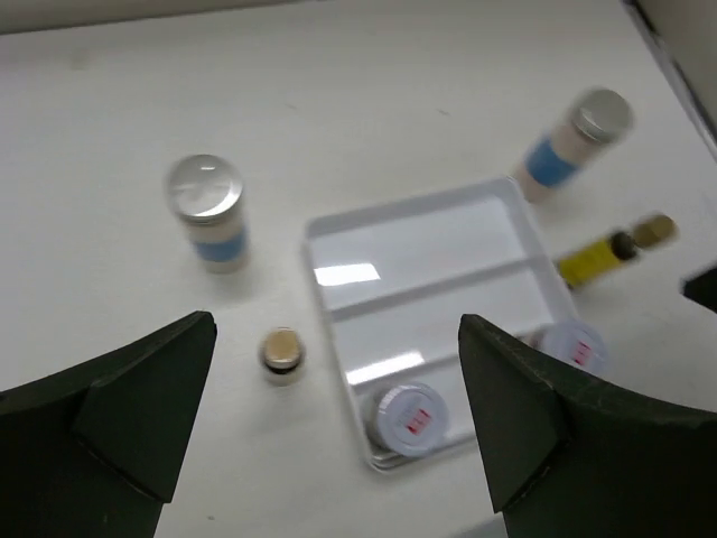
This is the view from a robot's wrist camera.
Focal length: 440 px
### Quick one: depth of the spot at [594, 385]? Round it. Tell me briefly.
Somewhere near 3 inches.

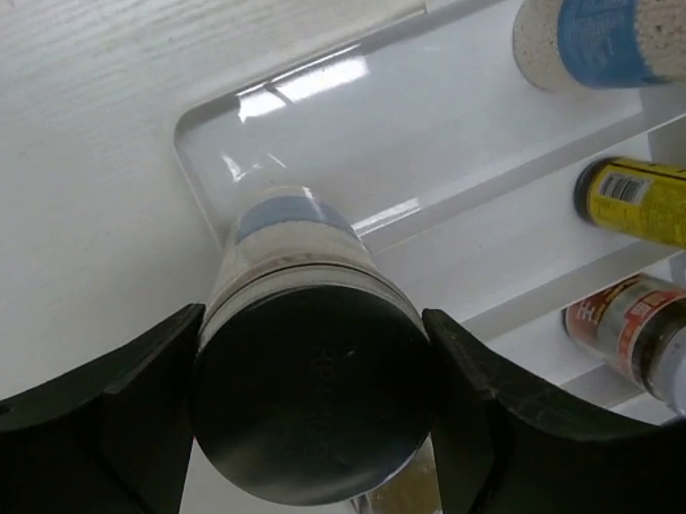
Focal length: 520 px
### Quick one: depth of the spot at [553, 317]? Round it. Tell me briefly.
Somewhere near 14 inches.

